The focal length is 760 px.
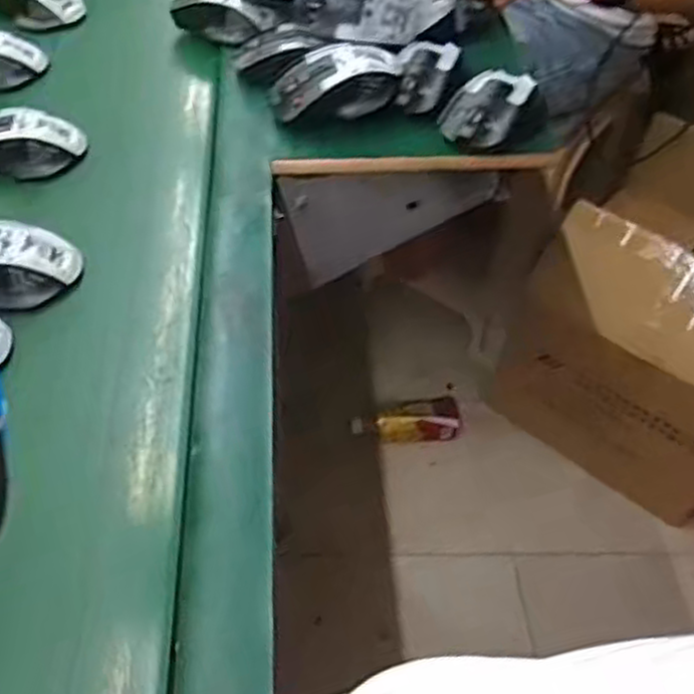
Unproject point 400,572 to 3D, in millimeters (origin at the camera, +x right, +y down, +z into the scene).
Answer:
(78, 359, 1230)

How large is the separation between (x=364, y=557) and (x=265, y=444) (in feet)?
2.586

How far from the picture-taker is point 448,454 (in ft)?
4.405

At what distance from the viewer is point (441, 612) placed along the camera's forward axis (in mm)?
1185

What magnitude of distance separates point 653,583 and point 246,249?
1.003 metres

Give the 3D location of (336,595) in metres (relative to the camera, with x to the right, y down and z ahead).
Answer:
(-0.021, 0.382, 1.179)

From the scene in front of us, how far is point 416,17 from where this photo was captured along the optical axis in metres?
0.728

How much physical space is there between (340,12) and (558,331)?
67.3 cm

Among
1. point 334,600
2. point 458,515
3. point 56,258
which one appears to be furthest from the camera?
point 458,515

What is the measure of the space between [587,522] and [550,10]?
78.9 cm

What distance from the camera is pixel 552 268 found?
3.856ft

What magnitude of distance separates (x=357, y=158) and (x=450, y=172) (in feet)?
0.268

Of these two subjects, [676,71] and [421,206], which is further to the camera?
[676,71]

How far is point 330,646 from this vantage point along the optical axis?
115.0cm

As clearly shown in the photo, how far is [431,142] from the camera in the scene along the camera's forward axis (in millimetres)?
660

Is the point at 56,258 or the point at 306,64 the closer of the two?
the point at 56,258

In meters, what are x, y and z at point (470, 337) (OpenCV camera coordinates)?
(0.227, -0.017, 1.499)

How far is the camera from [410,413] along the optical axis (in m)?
1.353

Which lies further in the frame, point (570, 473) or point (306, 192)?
point (570, 473)

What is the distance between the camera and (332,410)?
1.317 metres

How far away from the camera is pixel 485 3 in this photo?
30.74 inches

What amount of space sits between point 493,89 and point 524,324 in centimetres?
62.5

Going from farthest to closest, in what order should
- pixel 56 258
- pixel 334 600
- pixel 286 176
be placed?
pixel 334 600 > pixel 286 176 > pixel 56 258
